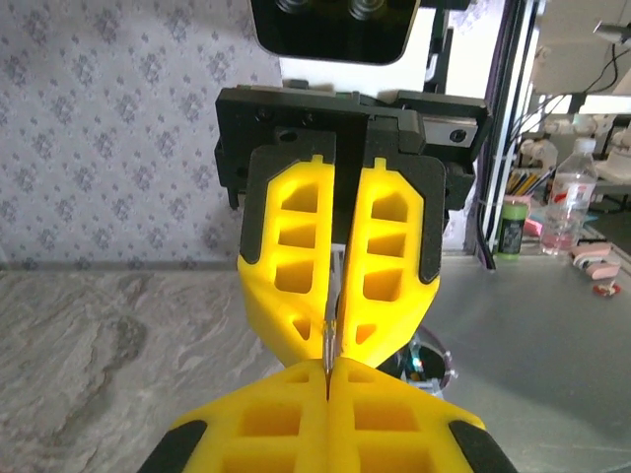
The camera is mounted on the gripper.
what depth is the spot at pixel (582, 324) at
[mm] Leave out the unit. 592
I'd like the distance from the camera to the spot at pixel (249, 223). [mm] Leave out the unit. 113
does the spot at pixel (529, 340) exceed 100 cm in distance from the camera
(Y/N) N
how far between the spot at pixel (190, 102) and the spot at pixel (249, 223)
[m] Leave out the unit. 0.647
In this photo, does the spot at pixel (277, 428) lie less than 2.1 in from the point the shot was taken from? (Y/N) N
